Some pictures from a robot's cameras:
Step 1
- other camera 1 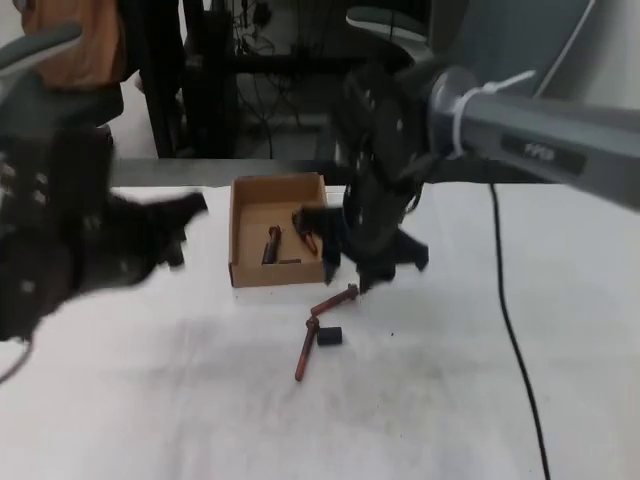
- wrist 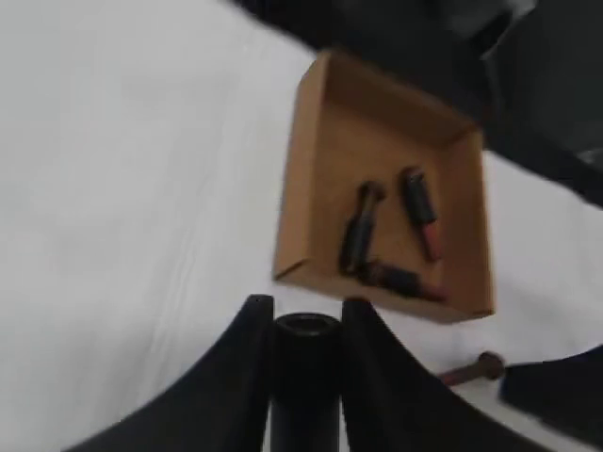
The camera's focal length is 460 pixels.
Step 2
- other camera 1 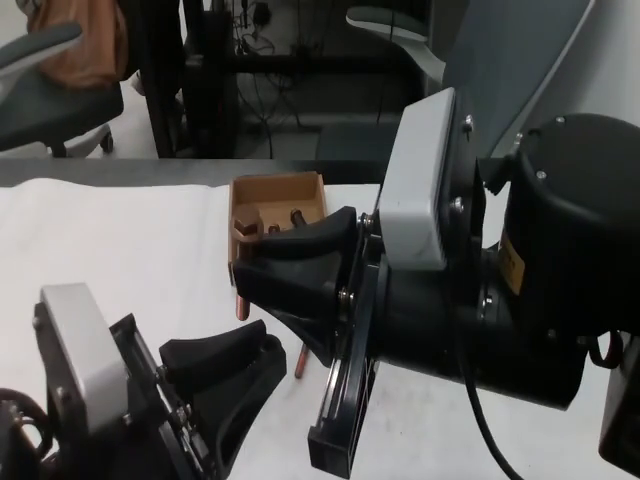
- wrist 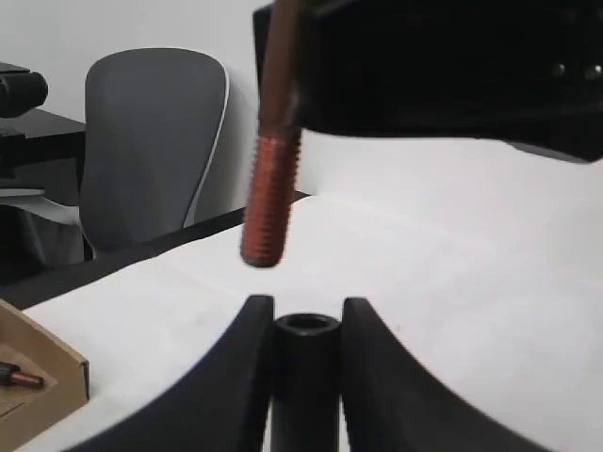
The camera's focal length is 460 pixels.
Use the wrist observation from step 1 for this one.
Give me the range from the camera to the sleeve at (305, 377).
Approximately 10.4cm.
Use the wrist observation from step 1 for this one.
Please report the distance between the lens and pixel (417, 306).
Approximately 31.4cm.
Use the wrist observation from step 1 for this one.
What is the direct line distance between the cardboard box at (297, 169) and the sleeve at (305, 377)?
Approximately 20.7cm.
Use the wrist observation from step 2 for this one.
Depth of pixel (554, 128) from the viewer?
Approximately 9.6cm.
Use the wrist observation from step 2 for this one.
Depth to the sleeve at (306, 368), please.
Approximately 10.5cm.
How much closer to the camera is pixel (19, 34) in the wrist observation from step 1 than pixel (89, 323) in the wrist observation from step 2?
24.0cm.
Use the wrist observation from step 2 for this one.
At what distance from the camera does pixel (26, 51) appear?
Approximately 149.6cm.
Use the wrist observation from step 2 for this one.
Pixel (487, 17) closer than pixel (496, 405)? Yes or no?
Yes.
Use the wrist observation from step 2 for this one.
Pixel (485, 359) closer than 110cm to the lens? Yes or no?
Yes.
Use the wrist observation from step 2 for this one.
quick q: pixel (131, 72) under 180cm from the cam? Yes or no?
Yes.
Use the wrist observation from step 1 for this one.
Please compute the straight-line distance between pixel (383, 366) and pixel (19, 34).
Approximately 28.5cm.
